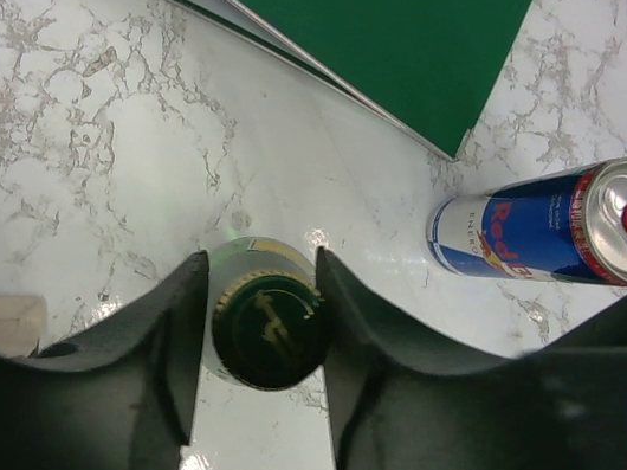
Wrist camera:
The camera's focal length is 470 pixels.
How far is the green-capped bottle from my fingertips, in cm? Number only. 3.7
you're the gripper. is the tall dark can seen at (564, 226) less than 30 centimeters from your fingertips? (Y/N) Y
